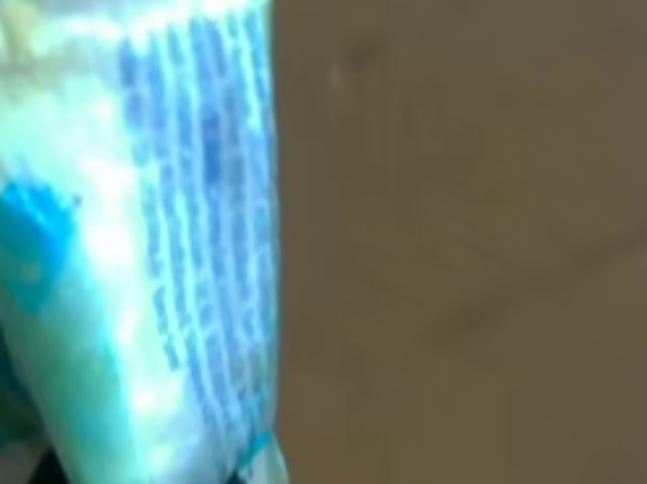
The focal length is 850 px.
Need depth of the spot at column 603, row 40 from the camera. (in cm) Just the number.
24.5
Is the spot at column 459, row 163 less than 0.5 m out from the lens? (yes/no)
Yes.
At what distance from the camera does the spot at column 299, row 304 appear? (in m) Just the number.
0.340
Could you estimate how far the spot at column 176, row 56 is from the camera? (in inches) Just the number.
2.8
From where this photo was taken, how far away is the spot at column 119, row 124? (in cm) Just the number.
6.6
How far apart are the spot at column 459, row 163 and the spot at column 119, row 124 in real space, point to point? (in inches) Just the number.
8.8
